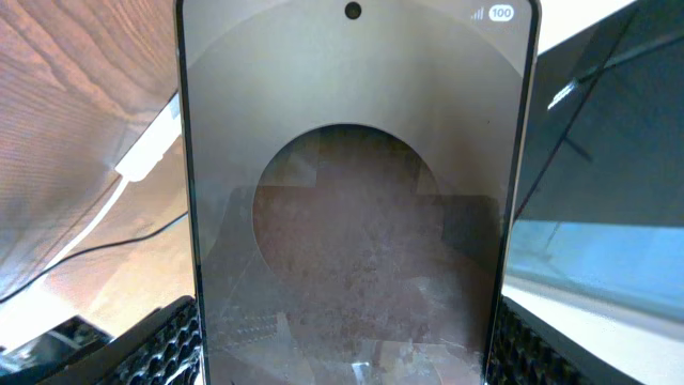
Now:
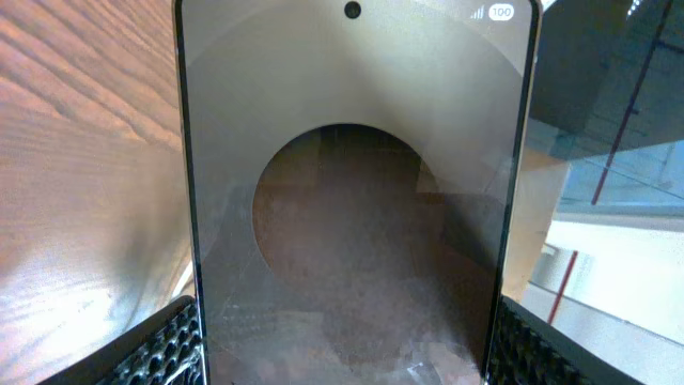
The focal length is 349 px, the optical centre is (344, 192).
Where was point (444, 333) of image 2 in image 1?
moved
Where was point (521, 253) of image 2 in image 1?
hidden
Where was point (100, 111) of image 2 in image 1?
[12, 39]
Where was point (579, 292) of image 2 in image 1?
hidden
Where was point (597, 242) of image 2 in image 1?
hidden
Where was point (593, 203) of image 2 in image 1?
hidden
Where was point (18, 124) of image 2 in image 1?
out of view
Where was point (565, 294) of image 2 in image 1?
hidden
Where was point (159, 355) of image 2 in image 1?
on the gripper
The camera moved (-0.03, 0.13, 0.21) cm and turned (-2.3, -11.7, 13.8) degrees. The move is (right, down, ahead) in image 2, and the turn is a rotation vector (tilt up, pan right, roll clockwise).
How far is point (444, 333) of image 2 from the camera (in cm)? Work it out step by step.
Match in image 1: it moved, so can't triangulate
Depth by eye: about 9.1 cm
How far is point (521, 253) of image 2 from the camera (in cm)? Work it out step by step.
Match in image 1: hidden, so can't triangulate
Depth by eye: about 96.1 cm
